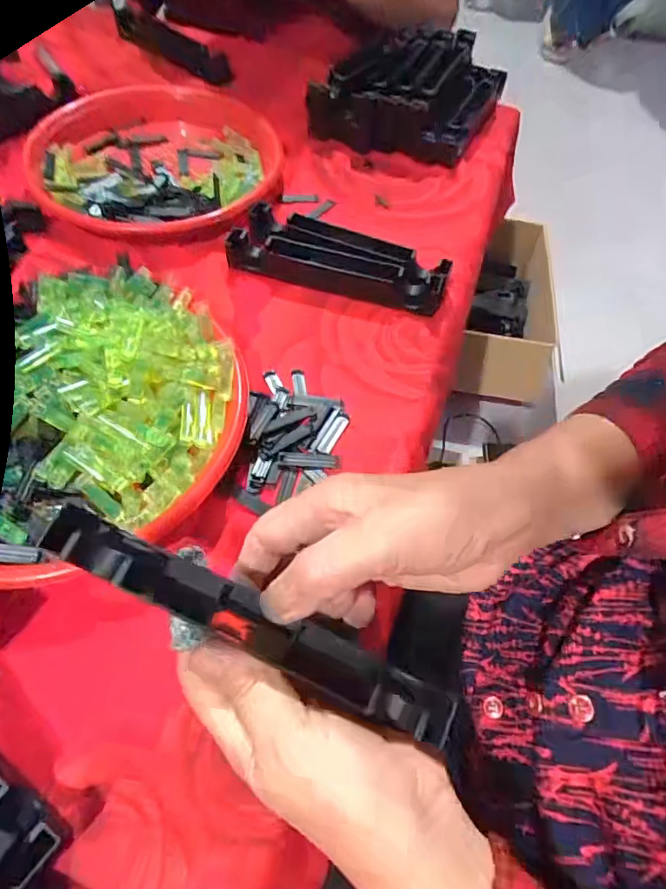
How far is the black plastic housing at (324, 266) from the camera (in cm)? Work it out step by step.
Endpoints: (228, 235), (445, 293)
Actual span ≈ 20.6 cm
Span in the image = sqrt((445 - 228)^2 + (293 - 235)^2) = 225 px
Focal length ≈ 530 px
Distance = focal length * actual span / span in the image = 530 * 20.6 / 225 = 48.5 cm
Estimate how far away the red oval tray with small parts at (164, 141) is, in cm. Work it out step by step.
Endpoints: (23, 162), (283, 162)
Actual span ≈ 26.8 cm
Span in the image = 283 - 23 = 260 px
Distance = focal length * actual span / span in the image = 530 * 26.8 / 260 = 54.6 cm
